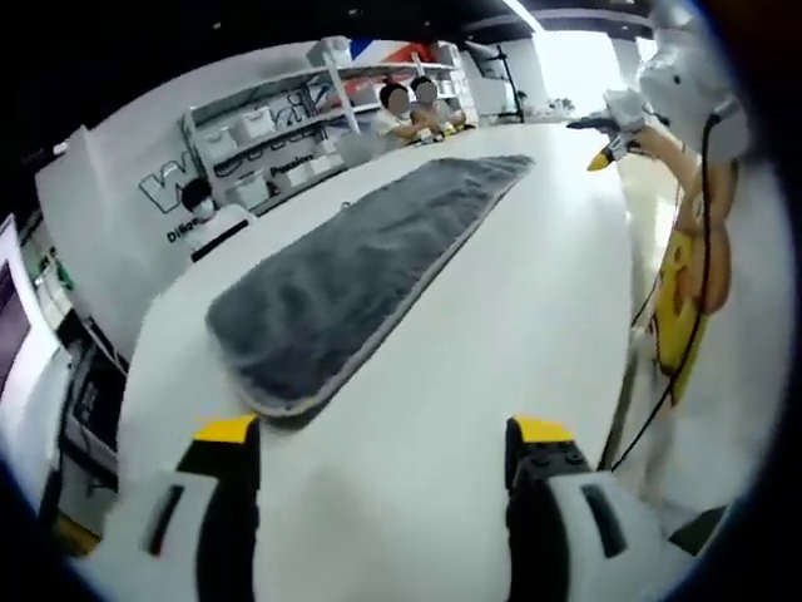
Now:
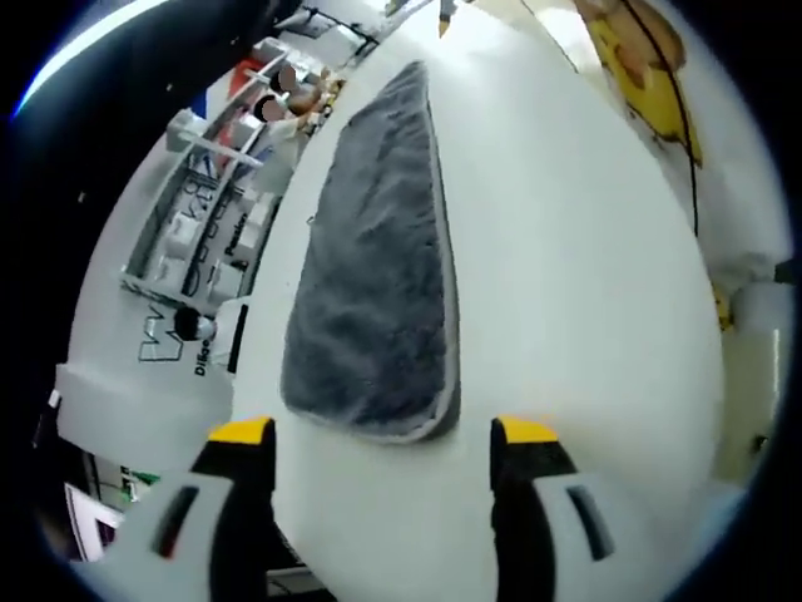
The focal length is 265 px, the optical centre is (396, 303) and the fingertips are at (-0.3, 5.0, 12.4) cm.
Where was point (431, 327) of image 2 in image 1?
[343, 349]
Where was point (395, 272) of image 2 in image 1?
[357, 291]
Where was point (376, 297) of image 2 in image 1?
[330, 297]
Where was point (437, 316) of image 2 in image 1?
[354, 346]
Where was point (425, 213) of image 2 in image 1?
[417, 269]
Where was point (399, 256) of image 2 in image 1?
[371, 282]
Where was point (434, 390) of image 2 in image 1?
[305, 392]
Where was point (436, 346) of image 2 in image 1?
[334, 364]
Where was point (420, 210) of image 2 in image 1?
[416, 264]
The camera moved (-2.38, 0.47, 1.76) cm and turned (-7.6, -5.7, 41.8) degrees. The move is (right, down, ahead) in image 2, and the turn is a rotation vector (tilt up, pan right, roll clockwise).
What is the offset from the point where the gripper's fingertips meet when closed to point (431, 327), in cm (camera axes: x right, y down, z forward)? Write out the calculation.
Match in image 1: (343, 349)
Lens distortion: small
Corrected for the turn = (343, 349) rotated by (7.6, 5.7, -41.8) degrees = (399, 330)
Shift in x = 399 − 431 = -32 px
Pixels from centre = 399 − 396 = 3 px
Depth = (focal length × move right − pixels from centre × move ahead) ÷ shift = (265 × (-2.38) − 3 × 1.76) ÷ (-32) = (-630.7 − 5.28) ÷ (-32) = -635.98 ÷ (-32) = 19.9 cm
Right of the camera = (x − centre x) × depth ÷ focal length = (431 − 396) × 19.9 ÷ 265 = 2.6 cm
Down from the camera = (y − centre y) × depth ÷ focal length = (327 − 303) × 19.9 ÷ 265 = 1.8 cm
From the fingertips = (right, down, depth) − fingertips = (2.6, 1.8, 19.9) − (-0.3, 5.0, 12.4) = (2.9, -3.2, 7.5) cm
Would closing now pinch that exact spot? no
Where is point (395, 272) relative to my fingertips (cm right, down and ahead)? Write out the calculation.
Match in image 1: (357, 291)
Lens distortion: small
Corrected for the turn = (357, 291) rotated by (7.6, 5.7, -41.8) degrees = (371, 279)
Shift in x = 371 − 395 = -24 px
Pixels from centre = 371 − 396 = -25 px
Depth = (focal length × move right − pixels from centre × move ahead) ÷ shift = (265 × (-2.38) − (-25) × 1.76) ÷ (-24) = (-630.7 − (-44)) ÷ (-24) = -586.7 ÷ (-24) = 24.4 cm
Right of the camera = (x − centre x) × depth ÷ focal length = (395 − 396) × 24.4 ÷ 265 = -0.1 cm
Down from the camera = (y − centre y) × depth ÷ focal length = (272 − 303) × 24.4 ÷ 265 = -2.9 cm
From the fingertips = (right, down, depth) − fingertips = (-0.1, -2.9, 24.4) − (-0.3, 5.0, 12.4) = (0.2, -7.9, 12.0) cm
Would closing now pinch that exact spot? no
